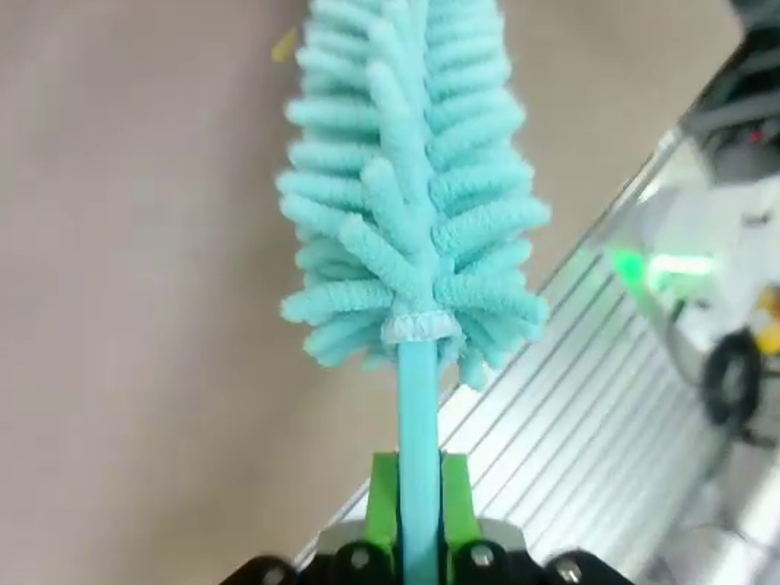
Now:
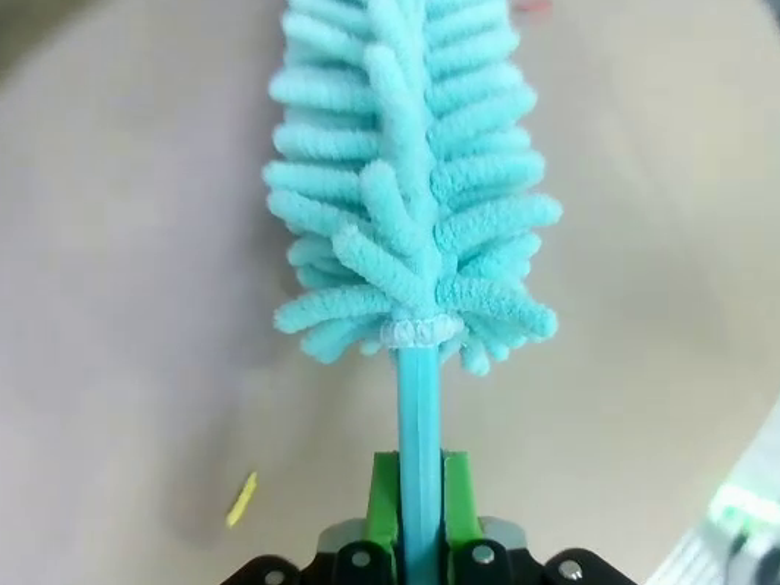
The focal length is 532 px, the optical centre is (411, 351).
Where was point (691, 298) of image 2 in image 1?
[590, 22]
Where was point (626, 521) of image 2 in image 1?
[564, 154]
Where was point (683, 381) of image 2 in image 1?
[592, 70]
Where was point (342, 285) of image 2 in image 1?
moved
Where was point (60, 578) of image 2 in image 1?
[123, 103]
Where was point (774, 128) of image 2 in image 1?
out of view
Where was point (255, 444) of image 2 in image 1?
[299, 19]
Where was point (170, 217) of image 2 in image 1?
out of view
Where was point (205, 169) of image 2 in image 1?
out of view
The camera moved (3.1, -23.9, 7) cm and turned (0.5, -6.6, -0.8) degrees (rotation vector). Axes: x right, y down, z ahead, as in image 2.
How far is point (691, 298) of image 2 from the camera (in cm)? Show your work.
In image 1: (590, 22)
Lens distortion: too large to triangulate
Depth by eye ≈ 28.1 cm
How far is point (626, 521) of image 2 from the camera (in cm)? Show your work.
In image 1: (564, 154)
Lens distortion: too large to triangulate
Depth by eye ≈ 28.0 cm
